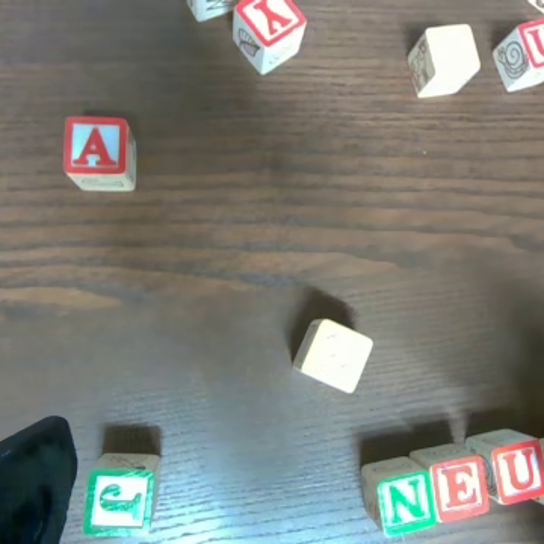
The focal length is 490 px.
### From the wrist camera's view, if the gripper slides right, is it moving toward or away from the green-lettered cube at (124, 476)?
away from

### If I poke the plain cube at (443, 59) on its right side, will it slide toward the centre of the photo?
yes

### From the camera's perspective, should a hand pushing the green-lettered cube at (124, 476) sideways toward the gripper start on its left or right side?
left

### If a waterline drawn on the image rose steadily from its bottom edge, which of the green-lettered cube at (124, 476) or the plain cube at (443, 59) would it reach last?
the plain cube

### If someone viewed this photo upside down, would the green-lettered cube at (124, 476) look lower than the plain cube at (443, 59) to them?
no

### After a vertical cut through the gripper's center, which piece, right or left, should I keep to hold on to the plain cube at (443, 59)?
right

